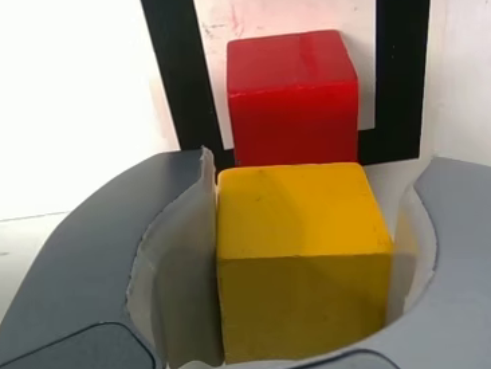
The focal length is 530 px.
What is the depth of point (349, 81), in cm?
15.6
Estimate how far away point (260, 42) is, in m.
0.183
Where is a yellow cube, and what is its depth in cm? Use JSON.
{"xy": [301, 259], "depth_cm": 11.1}
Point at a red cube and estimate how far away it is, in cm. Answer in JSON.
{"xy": [294, 95], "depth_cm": 15.8}
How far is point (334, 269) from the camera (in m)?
0.111
